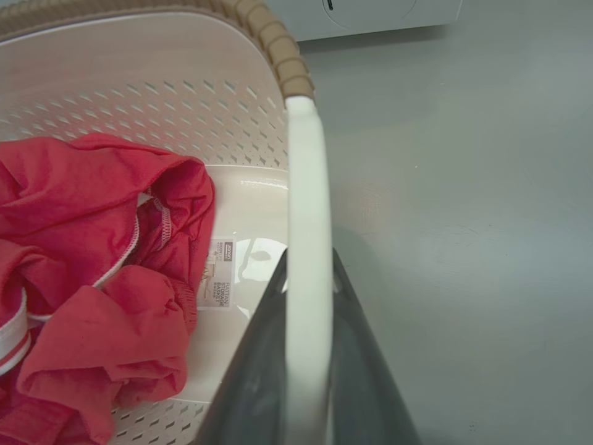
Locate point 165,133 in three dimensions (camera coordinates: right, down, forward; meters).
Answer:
(-0.078, -0.053, 0.193)

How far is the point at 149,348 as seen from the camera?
0.154m

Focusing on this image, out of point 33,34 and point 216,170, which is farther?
point 216,170

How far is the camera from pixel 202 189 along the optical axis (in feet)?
0.681

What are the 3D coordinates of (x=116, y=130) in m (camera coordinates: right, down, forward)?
(-0.106, -0.054, 0.192)

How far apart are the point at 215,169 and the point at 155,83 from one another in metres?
0.067

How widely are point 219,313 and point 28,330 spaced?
0.094 metres

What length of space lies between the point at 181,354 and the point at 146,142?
130 mm

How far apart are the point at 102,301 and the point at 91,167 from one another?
0.238 feet

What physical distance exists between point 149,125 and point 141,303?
10.2cm

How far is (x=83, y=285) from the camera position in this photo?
0.538ft

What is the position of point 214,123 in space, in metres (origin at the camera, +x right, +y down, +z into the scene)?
(-0.046, -0.056, 0.181)

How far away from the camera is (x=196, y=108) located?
172 millimetres

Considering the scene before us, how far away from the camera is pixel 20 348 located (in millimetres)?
135

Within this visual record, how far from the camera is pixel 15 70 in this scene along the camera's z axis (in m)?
0.158

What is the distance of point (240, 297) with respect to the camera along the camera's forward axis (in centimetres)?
20.3

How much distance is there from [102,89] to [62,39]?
0.088ft

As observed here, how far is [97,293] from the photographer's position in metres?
0.151

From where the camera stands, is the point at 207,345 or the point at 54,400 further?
the point at 207,345

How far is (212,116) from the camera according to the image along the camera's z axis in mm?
175
